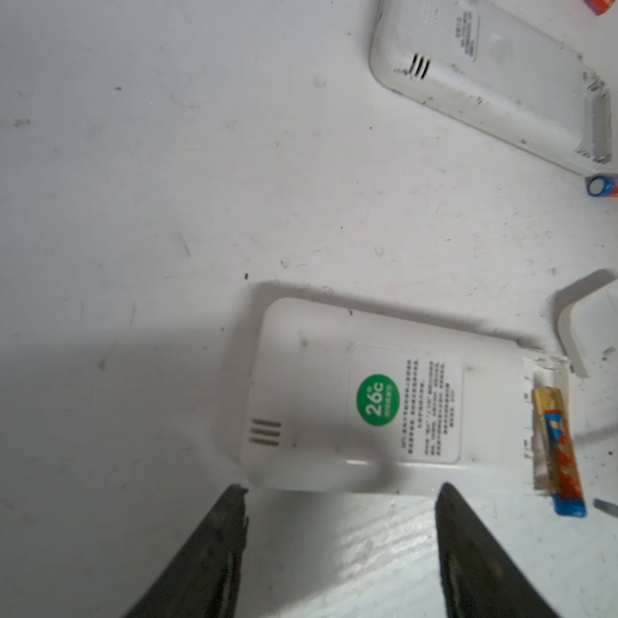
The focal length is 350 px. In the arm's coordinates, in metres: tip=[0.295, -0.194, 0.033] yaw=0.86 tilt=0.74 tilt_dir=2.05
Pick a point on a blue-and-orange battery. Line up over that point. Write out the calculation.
Blue-and-orange battery: pixel (548, 397)
Spot straight below the gripper: (326, 493)
Error right in the image ~ 0.089 m
Error up in the image ~ 0.024 m
Image right, in the arm's axes = (cos(yaw), sin(yaw)) = (cos(0.86), sin(0.86)) = (0.652, 0.758)
Image up, in the arm's axes = (-sin(yaw), cos(yaw)) = (-0.758, 0.652)
Move = error right * image right + error up * image up = 0.089 * (0.652, 0.758) + 0.024 * (-0.758, 0.652) = (0.040, 0.083) m
Goal = tip + move = (0.295, -0.194) + (0.040, 0.083) = (0.335, -0.111) m
Distance to move = sqrt(0.040**2 + 0.083**2) = 0.092 m
Already lined up (within 0.02 m)? 0.092 >= 0.02, so no
